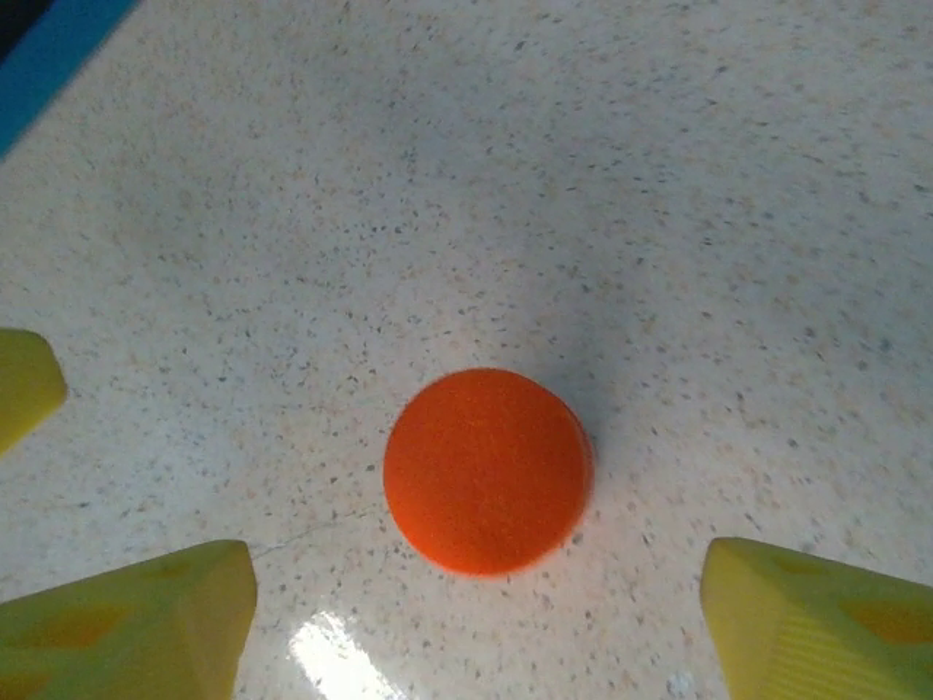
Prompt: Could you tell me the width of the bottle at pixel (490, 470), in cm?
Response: I'd say 5.0 cm.

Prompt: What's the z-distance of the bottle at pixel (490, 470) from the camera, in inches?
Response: It's roughly 5.4 in from the lens.

